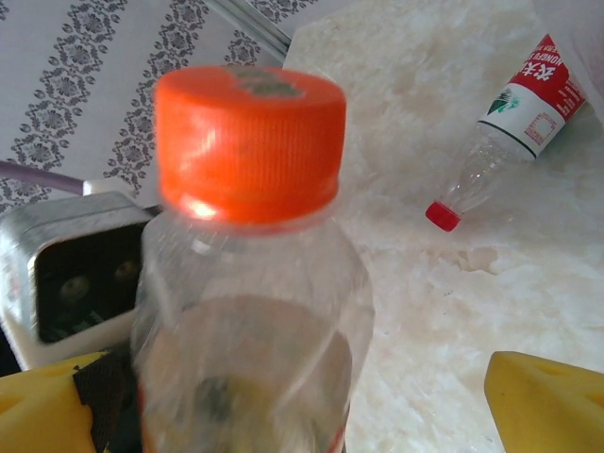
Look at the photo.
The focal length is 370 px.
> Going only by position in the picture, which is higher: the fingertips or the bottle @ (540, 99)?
the bottle @ (540, 99)
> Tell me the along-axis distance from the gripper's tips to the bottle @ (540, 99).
257 millimetres
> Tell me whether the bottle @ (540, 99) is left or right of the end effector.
right
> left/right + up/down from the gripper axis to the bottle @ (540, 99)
201 millimetres right, 37 millimetres up
